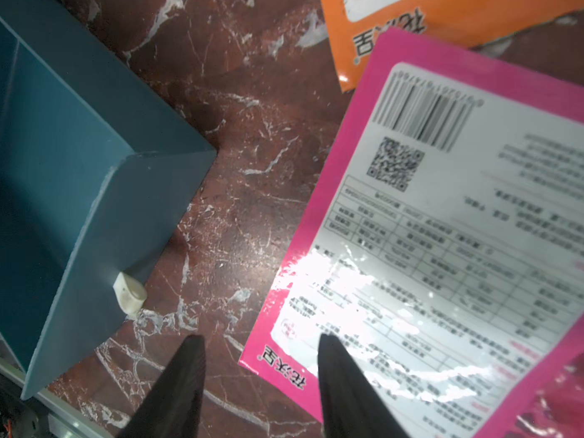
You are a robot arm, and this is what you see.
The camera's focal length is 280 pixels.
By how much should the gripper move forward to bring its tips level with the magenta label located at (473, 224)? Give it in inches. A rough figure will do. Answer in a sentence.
Only counting the approach direction, the magenta label located at (473, 224) is forward of the fingertip plane by 1 in.

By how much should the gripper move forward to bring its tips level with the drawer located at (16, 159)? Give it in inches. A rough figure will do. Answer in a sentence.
Only counting the approach direction, the drawer located at (16, 159) is forward of the fingertip plane by 7 in.

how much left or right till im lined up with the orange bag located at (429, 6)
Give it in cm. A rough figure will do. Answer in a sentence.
The left/right displacement of the orange bag located at (429, 6) relative to the tool tip is 6 cm to the right.

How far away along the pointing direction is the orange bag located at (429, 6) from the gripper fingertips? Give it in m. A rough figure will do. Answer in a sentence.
Looking down the gripper's axis, the fingertips are behind the orange bag located at (429, 6) by 0.06 m.

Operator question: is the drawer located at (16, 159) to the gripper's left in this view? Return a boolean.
true

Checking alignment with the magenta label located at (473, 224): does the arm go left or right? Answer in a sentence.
To reach the magenta label located at (473, 224), the hand has to go right.

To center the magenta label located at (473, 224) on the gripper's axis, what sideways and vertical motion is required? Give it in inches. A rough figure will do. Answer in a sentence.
Aligning the claw with the magenta label located at (473, 224) in the gripper's own frame takes 3 in to the right and 1 in up.

